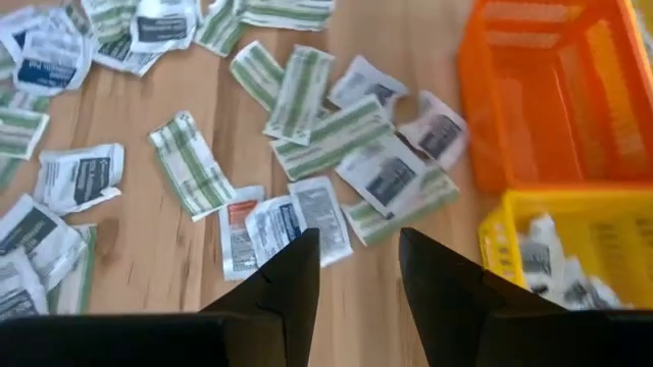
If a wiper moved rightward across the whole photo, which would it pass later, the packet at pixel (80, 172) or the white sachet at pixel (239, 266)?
The white sachet
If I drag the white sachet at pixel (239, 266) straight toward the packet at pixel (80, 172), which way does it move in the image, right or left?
Left
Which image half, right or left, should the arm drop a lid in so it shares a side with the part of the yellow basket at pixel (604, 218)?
Right
